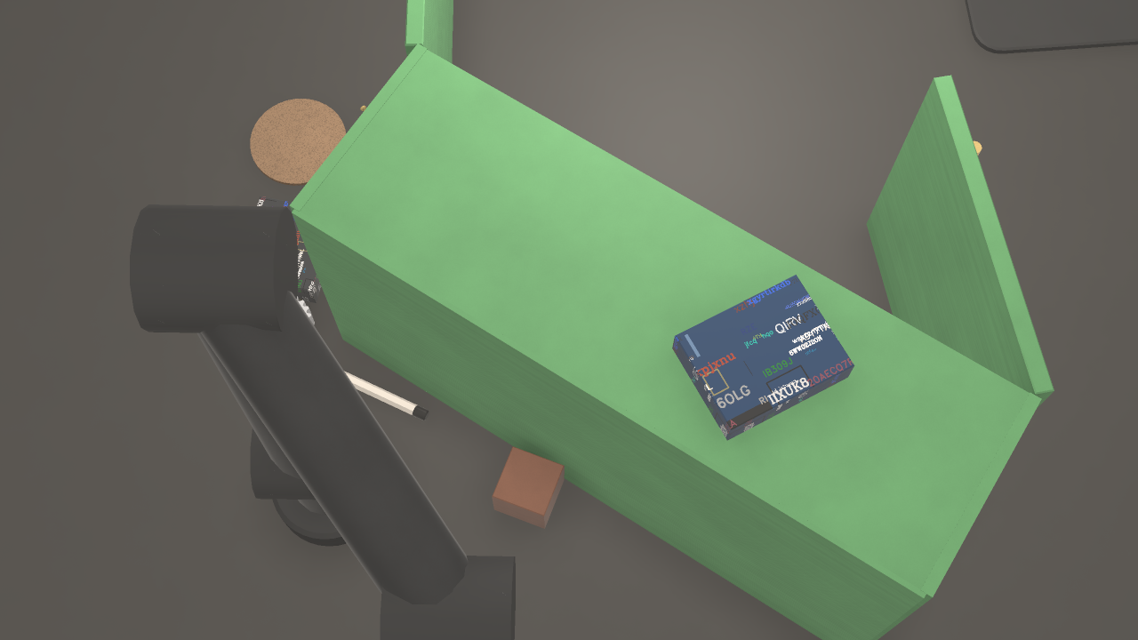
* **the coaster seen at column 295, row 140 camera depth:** 4 ft
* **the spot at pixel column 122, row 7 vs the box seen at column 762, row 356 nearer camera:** The box seen at column 762, row 356
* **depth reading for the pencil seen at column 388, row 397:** 4 ft
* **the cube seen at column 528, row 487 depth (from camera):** 4 ft
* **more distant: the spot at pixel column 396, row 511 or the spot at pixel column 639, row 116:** The spot at pixel column 639, row 116
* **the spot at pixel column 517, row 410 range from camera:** 4 ft
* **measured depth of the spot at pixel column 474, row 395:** 4 ft
